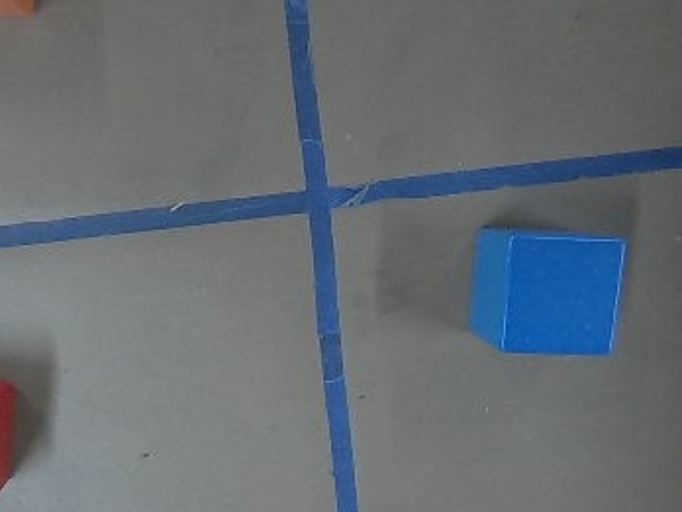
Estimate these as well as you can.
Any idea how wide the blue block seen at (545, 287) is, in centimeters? 6.3 cm
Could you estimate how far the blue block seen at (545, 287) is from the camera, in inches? 14.7 in
